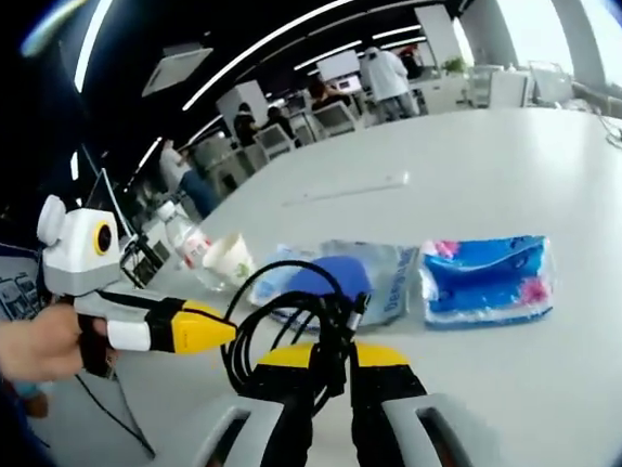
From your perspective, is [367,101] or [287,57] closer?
[367,101]

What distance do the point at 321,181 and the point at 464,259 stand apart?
1.441ft

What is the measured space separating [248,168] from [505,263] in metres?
4.557

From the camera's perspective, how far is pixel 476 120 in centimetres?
53.9

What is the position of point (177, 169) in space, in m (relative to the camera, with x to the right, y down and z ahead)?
(-1.836, -0.879, 2.659)

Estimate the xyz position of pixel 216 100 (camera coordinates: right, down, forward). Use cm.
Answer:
(-227.1, -312.2, 438.5)

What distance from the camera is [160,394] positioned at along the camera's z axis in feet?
0.746

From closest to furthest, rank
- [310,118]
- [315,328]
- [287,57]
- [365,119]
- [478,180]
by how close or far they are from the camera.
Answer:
[315,328], [478,180], [365,119], [310,118], [287,57]

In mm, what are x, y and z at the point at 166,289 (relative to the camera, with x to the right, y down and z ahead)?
(-383, 143, 503)

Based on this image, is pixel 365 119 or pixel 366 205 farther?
pixel 365 119

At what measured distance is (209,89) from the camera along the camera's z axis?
4.236m

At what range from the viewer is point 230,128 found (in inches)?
176.09

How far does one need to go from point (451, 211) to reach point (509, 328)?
0.193 m

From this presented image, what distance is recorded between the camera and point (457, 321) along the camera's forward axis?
0.525ft

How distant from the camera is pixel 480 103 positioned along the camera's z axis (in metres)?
1.918

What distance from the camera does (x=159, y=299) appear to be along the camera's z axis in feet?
0.504

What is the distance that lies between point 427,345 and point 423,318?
30 mm

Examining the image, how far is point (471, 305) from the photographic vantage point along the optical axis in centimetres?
16.3

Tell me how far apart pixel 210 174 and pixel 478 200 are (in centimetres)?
496.1

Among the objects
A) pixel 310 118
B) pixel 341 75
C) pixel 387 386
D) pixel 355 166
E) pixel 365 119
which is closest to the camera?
pixel 387 386

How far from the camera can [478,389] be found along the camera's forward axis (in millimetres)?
108

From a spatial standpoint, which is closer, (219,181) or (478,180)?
(478,180)

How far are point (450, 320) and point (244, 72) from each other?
5646 mm
